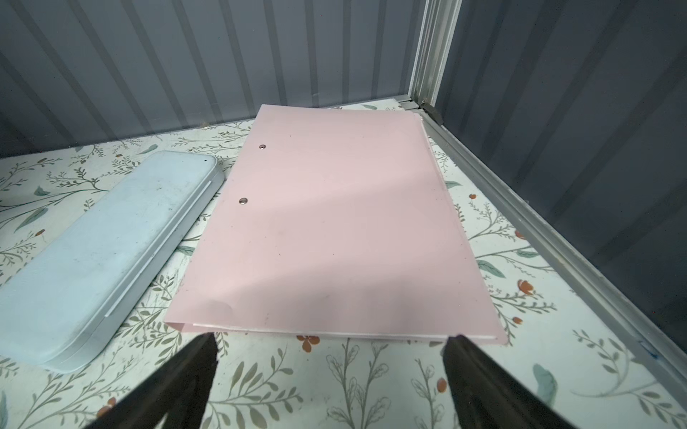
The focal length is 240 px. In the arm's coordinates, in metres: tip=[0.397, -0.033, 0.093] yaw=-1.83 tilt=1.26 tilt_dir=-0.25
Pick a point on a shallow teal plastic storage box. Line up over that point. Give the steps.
Shallow teal plastic storage box: at (68, 301)
Going straight down, the gripper lands at: (337, 394)
Offset right in the picture ≈ -0.183 m
Offset up in the picture ≈ 0.043 m
Picture right, in the arm's axes = (cos(yaw), sin(yaw)) = (cos(-1.83), sin(-1.83)) = (-0.256, -0.967)
Picture up, in the arm's axes = (-sin(yaw), cos(yaw)) = (0.967, -0.256)
Move = offset right * picture right + offset up * picture up = -0.183 * (-0.256, -0.967) + 0.043 * (0.967, -0.256) = (0.088, 0.166) m
New position = tip + move = (0.397, -0.033) + (0.088, 0.166) = (0.485, 0.133) m
Distance to move = sqrt(0.088^2 + 0.166^2) = 0.188 m
Lined up before the move (within 0.02 m)? 0.188 >= 0.02, so no
